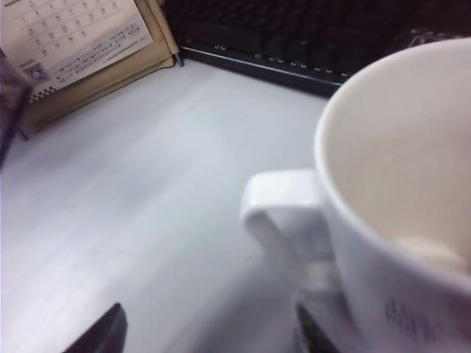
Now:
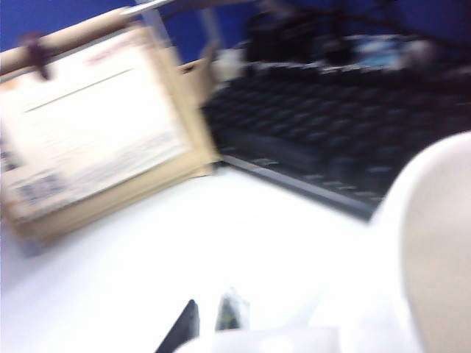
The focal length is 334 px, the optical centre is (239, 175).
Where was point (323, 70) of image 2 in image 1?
out of view
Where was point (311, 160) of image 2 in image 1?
[256, 43]
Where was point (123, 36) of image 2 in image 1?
out of view
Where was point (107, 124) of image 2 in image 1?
[81, 17]
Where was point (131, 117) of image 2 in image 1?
[101, 10]
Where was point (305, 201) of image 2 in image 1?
[251, 76]
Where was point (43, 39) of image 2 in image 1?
out of view
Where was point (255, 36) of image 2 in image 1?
out of view
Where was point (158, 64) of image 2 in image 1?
out of view
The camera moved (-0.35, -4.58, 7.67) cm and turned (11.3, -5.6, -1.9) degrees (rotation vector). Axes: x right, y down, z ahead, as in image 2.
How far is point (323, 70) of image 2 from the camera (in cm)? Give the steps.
In image 1: out of view, so can't triangulate
Estimated depth ~ 28.2 cm
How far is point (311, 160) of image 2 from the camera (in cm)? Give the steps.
In image 1: (256, 43)
Lens distortion: small
With the camera's turn undone = (256, 43) rotated by (-11.3, 5.6, 1.9) degrees = (290, 115)
Disparity in y = 115 - 160 = -45 px
Pixels from centre = 115 - 175 = -60 px
Depth = (focal length * move down - pixels from centre * move ahead) / disparity = (334 * (-4.58) - (-60) * 7.67) / (-45) = (-1529.72 - (-460.2)) / (-45) = -1069.52 / (-45) = 23.8 cm
